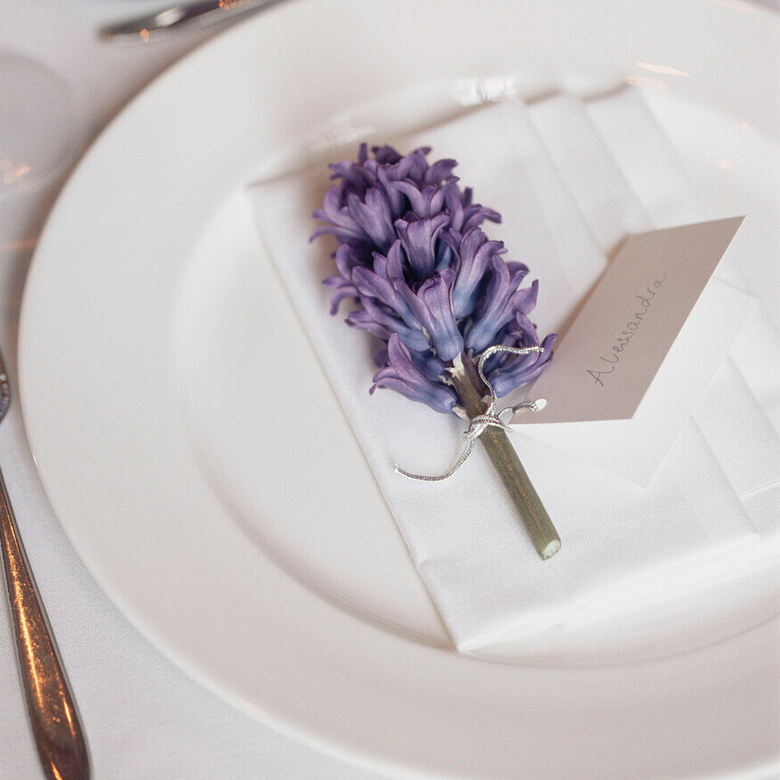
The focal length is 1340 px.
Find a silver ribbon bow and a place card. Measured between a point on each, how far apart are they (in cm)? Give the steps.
Silver ribbon bow: at (483, 417), depth ≈ 40.8 cm
Place card: at (641, 350), depth ≈ 41.1 cm
Gap in the image plane ≈ 5.3 cm
Depth gap = 41.1 − 40.8 = 0.3 cm
Distance = √(gap in the image plane² + depth gap²) = √(5.3² + 0.3²) = 5.3 cm
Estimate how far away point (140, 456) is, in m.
0.41
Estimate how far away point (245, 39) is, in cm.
49.7
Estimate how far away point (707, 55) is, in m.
0.51
